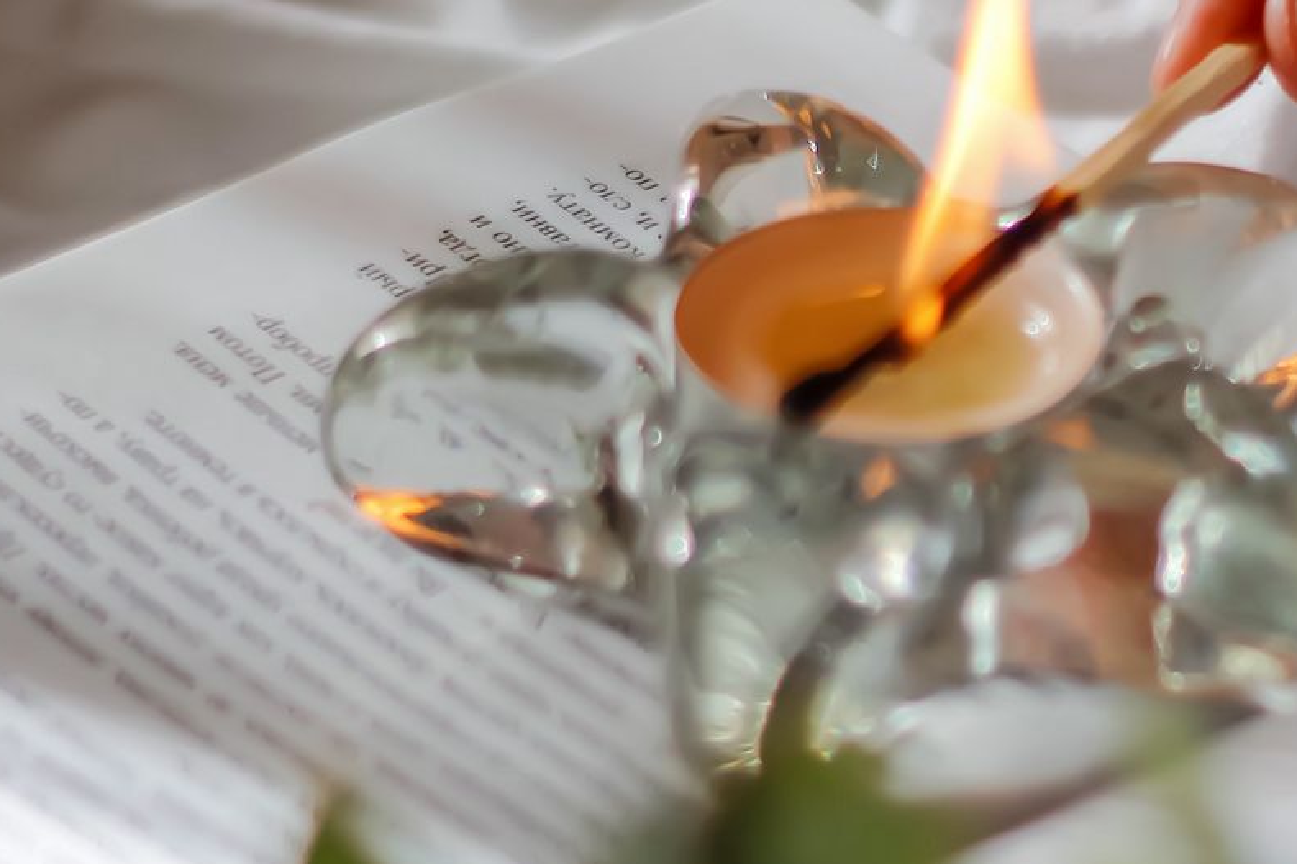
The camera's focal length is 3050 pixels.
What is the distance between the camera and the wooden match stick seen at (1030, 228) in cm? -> 25.1 centimeters.
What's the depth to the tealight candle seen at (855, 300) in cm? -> 27.2 centimeters.
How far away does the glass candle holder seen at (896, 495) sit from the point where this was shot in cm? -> 26.0 centimeters.
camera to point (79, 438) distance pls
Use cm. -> 31.8 centimeters.
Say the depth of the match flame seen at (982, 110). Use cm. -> 29.1 centimeters.
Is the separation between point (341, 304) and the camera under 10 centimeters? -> No.
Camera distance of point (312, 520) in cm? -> 31.1 centimeters.
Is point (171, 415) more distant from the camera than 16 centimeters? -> Yes.
